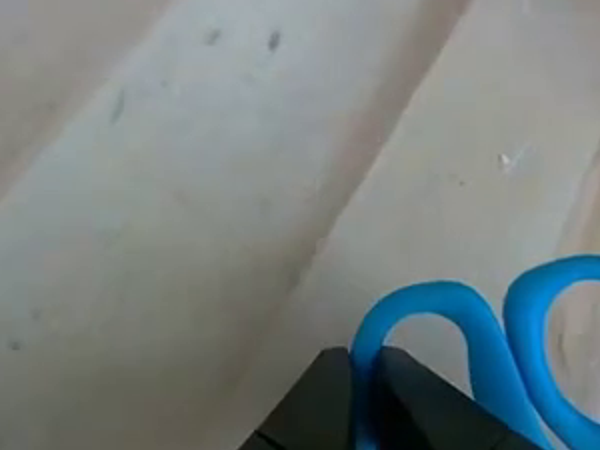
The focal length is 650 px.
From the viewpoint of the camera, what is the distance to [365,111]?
12.7 centimetres

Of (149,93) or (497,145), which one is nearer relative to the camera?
(149,93)

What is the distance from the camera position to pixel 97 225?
4.09 inches

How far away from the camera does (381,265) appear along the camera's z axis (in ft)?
0.392

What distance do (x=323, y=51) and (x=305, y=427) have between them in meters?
0.076

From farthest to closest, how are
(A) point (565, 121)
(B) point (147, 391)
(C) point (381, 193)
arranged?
(A) point (565, 121) → (C) point (381, 193) → (B) point (147, 391)

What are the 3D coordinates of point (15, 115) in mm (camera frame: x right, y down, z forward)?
(-44, -17, 103)

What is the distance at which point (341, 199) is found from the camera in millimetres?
120

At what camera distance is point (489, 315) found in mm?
108

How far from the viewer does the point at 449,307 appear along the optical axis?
10.7cm

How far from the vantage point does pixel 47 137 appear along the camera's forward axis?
104 millimetres

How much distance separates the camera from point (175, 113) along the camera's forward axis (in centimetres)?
11.3

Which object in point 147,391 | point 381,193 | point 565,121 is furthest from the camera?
point 565,121

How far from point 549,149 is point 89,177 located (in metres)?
0.094

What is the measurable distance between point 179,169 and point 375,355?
0.045 meters

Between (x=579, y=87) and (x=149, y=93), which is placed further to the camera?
(x=579, y=87)

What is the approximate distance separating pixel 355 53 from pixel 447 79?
0.068 feet

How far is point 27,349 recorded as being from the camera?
0.096 m

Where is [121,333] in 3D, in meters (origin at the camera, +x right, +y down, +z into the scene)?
(-0.028, 0.017, 0.101)

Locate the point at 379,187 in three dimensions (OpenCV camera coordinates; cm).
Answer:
(1.5, -0.7, 12.4)

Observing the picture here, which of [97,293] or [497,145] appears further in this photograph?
[497,145]

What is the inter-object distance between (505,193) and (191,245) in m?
0.066

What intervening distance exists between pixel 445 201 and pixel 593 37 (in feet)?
0.204
